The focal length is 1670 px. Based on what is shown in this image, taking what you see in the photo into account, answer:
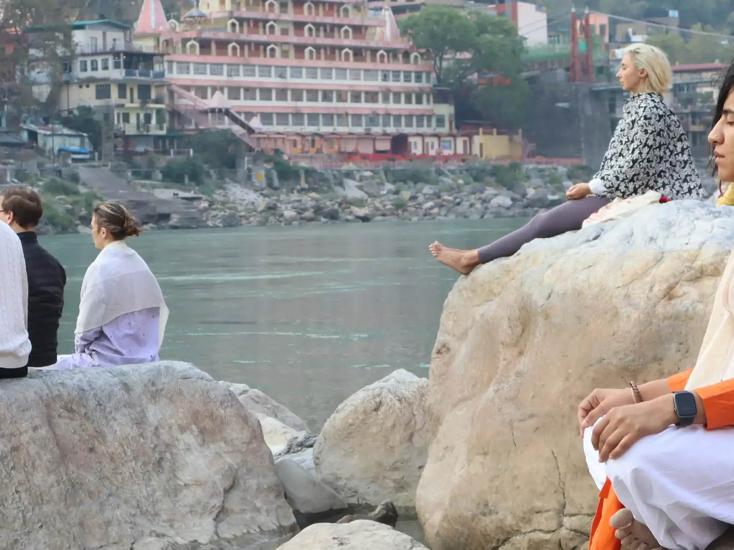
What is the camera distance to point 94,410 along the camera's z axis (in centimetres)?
469

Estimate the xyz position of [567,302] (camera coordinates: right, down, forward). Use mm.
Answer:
(511, 70, 4256)

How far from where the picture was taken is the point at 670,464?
226 centimetres

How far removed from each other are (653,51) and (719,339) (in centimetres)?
266

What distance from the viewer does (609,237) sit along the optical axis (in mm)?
4345

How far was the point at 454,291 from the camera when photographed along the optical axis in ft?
16.8

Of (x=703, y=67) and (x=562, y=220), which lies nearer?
(x=562, y=220)

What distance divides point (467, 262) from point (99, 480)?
1234 millimetres

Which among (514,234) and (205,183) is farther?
(205,183)

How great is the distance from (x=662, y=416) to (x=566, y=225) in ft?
8.85

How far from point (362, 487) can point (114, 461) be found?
3.43ft

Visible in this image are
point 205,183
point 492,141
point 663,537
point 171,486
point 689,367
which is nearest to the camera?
point 663,537

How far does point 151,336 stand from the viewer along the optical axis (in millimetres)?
5408

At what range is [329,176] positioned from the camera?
5639 centimetres

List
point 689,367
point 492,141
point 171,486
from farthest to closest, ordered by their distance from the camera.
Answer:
point 492,141, point 171,486, point 689,367

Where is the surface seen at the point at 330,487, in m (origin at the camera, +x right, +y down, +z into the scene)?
(-0.12, 0.69, 5.44)

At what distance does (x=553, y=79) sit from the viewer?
7288 cm

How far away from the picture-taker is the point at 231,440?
500 cm

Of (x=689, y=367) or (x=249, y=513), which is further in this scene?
(x=249, y=513)

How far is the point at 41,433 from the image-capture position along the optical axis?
4.49m

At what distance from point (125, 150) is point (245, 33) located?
37.8ft

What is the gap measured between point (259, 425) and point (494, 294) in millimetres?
877

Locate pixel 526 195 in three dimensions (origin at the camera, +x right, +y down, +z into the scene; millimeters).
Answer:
(5596, -2794, 58621)
